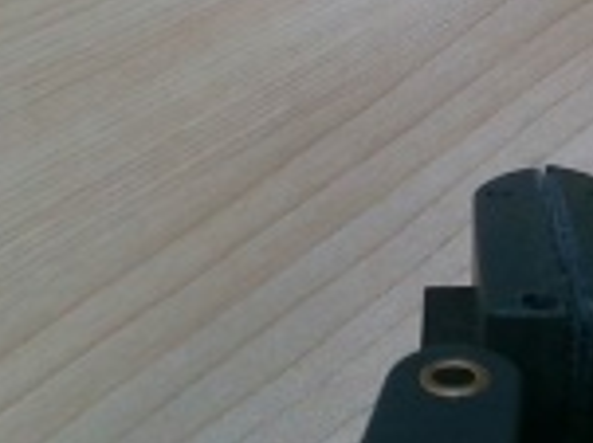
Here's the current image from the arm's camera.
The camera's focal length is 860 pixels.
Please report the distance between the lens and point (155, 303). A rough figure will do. Approximately 183mm.
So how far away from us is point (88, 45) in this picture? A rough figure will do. Approximately 225mm.
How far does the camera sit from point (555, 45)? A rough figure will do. Approximately 196mm.
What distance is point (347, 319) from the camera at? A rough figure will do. Approximately 172mm.
